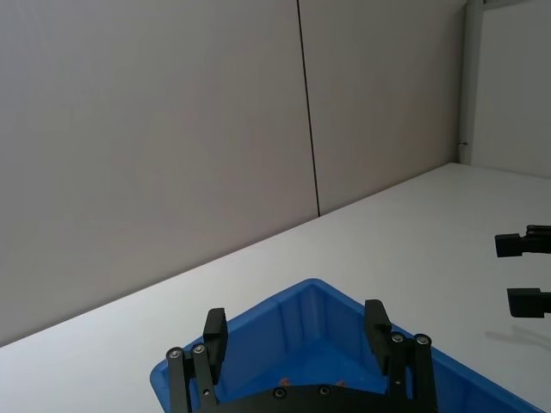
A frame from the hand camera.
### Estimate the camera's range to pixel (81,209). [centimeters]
Around 42.1 centimeters.

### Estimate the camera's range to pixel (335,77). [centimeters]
Around 59.2 centimeters.

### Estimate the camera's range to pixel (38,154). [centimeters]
Around 38.3 centimeters.

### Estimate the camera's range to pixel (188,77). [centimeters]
Around 45.6 centimeters.

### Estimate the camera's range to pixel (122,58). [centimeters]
Around 40.7 centimeters.

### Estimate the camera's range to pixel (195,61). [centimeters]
Around 45.6 centimeters.

